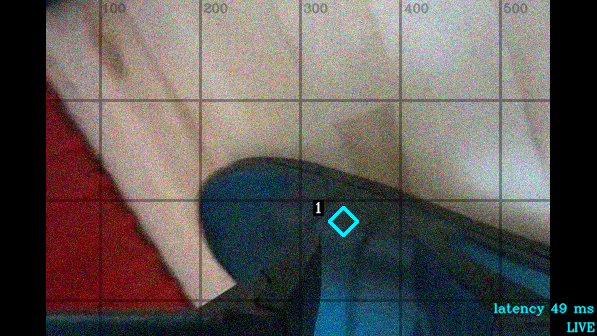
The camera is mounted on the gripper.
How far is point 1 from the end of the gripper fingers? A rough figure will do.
0.04 m
